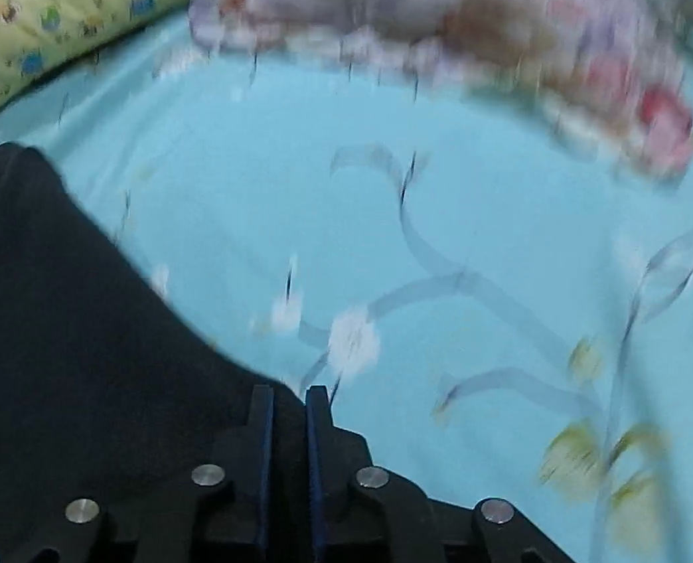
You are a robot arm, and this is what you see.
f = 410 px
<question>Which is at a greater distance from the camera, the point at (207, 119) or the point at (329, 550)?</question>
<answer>The point at (207, 119).</answer>
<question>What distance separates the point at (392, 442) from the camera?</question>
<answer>6.1 inches.</answer>
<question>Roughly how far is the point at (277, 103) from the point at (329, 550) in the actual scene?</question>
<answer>11.2 inches.</answer>
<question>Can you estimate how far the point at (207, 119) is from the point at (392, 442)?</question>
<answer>10.0 inches.</answer>
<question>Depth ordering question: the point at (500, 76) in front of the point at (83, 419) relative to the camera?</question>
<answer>No.</answer>
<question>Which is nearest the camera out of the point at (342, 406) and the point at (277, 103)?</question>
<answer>The point at (342, 406).</answer>
